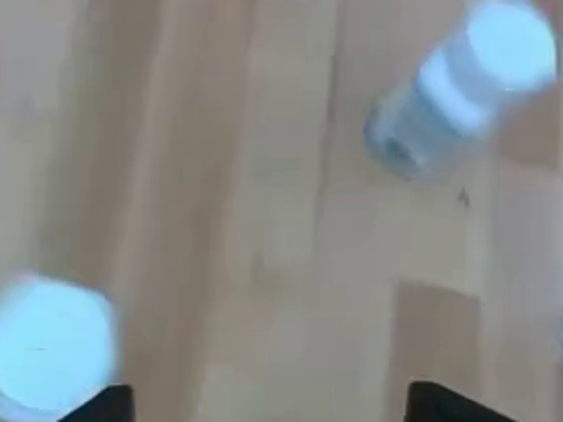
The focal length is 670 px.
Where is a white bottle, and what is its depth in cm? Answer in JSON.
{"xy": [492, 66], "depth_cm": 25.2}
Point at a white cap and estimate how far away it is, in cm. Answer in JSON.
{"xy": [46, 336], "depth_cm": 19.7}
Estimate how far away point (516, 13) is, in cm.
26.0
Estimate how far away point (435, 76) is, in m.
0.272
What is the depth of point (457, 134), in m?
0.283
